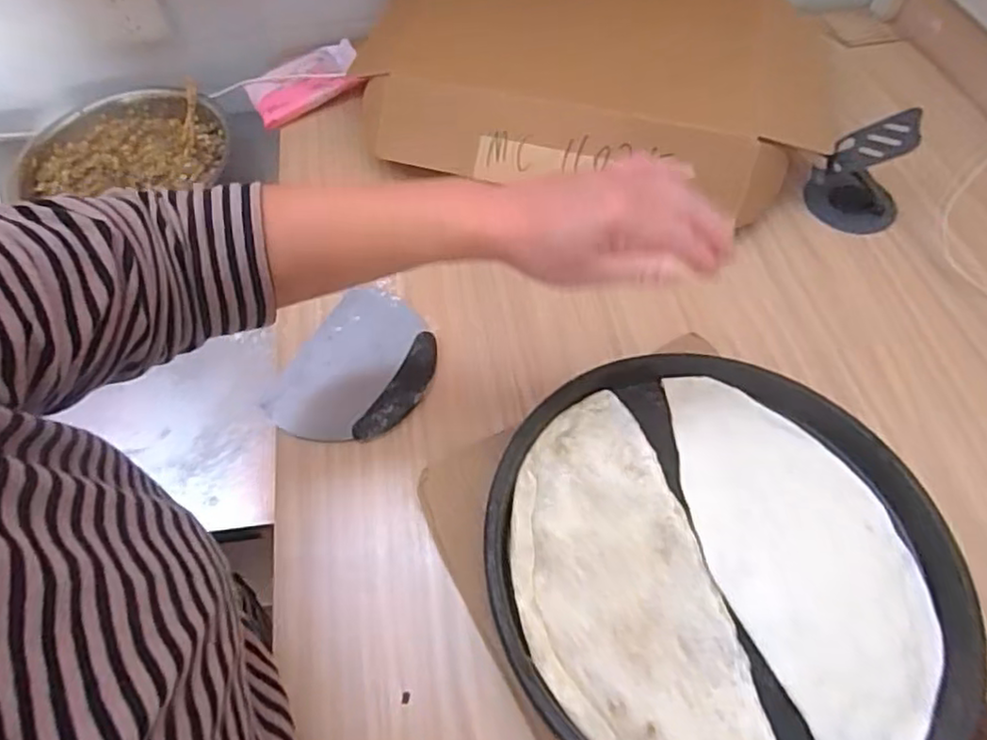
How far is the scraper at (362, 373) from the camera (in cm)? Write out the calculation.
Edge pixels: (406, 303), (293, 437)
Real size ~ 15.3 cm
Apparent size = sqrt((406 - 293)**2 + (437 - 303)**2) = 175 px
Focal length ~ 650 px
Distance from the camera = focal length * real size / apparent size = 650 * 15.3 / 175 = 56.8 cm
